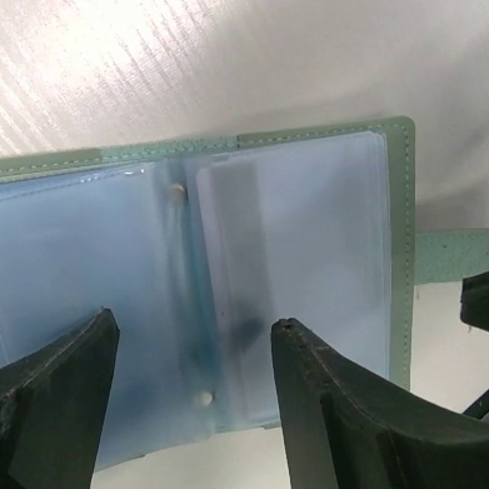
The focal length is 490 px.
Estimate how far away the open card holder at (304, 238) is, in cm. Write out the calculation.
Physical size ~ 10.2 cm
Edges: (206, 138), (239, 428)
Apparent size = sqrt((239 - 206)**2 + (428 - 138)**2) = 292 px
Depth = focal length * physical size / apparent size = 490 * 10.2 / 292 = 17.1 cm
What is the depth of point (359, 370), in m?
0.10
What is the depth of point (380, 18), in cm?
16.9
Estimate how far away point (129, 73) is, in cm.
14.5
